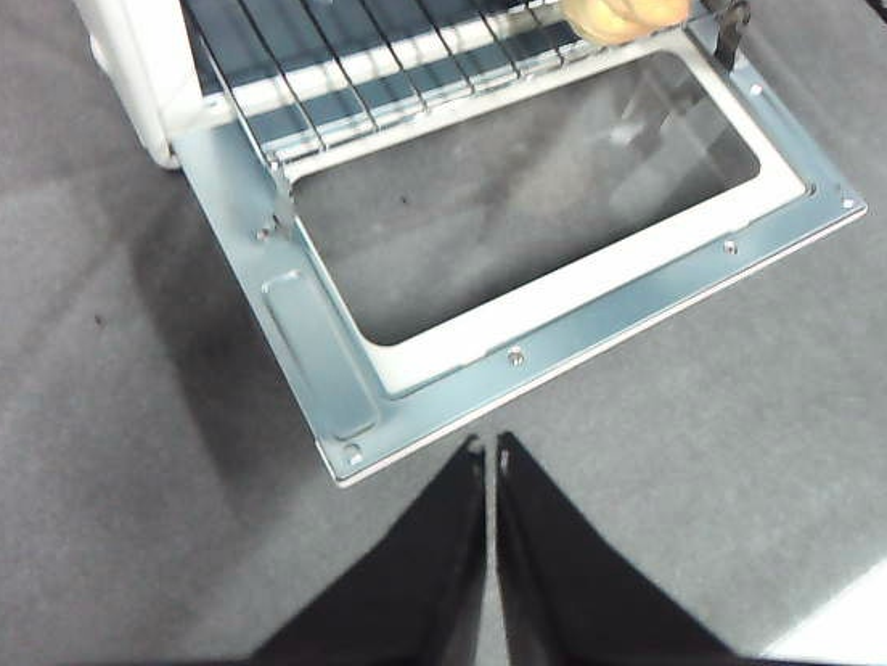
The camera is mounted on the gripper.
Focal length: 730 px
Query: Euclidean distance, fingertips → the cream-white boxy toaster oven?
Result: 25.2 cm
